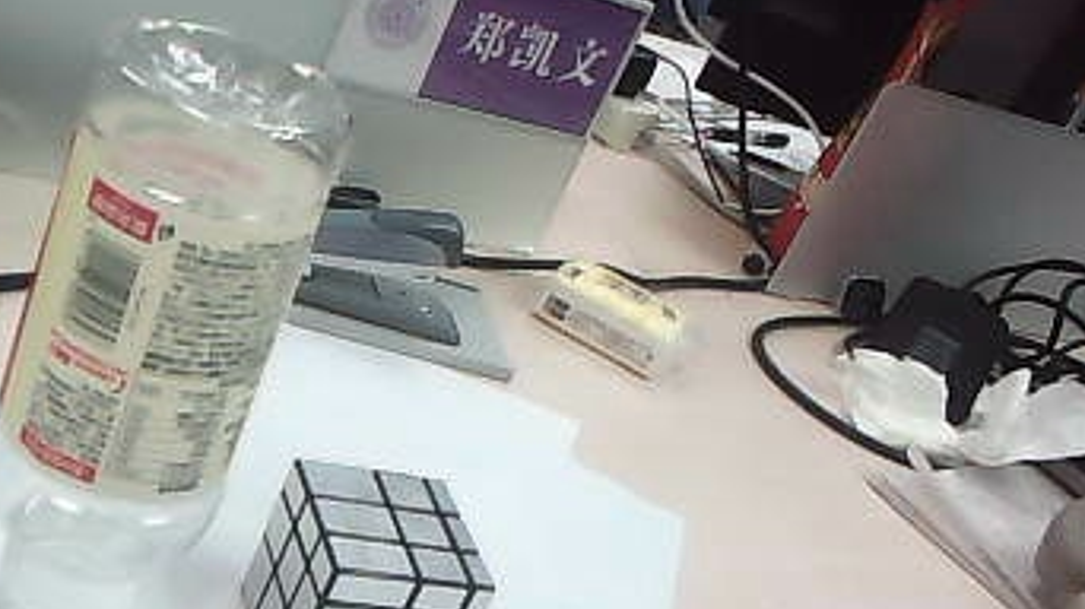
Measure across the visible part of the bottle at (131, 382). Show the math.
True size: about 6.1 cm
Edges: (13, 343), (245, 421)
Size in the image = sqrt((245 - 13)^2 + (421 - 343)^2) = 245 px
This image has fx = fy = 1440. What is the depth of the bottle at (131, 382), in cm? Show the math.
Distance from the camera = focal length * true size / size in the image = 1440 * 6.1 / 245 = 35.9 cm
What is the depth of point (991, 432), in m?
0.840
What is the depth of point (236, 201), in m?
0.326
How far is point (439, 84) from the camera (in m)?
0.774
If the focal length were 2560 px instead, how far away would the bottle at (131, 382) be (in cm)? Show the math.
Distance from the camera = focal length * true size / size in the image = 2560 * 6.1 / 245 = 63.7 cm
